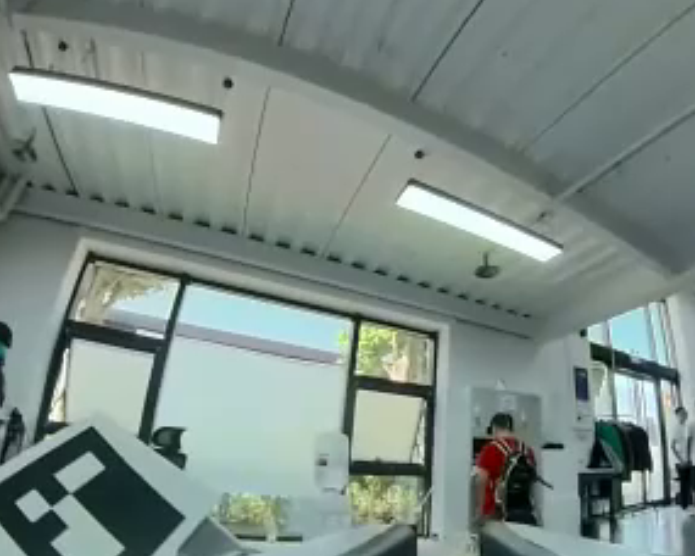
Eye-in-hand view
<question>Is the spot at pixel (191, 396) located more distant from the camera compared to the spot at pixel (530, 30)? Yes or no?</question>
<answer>Yes</answer>
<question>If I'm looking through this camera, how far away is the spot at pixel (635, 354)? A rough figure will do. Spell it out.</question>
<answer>Four hundred fourteen centimetres</answer>
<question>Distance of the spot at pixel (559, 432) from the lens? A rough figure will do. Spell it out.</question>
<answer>Three hundred fifty-seven centimetres</answer>
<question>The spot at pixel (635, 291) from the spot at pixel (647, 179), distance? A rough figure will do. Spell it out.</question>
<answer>One hundred twenty-eight centimetres</answer>
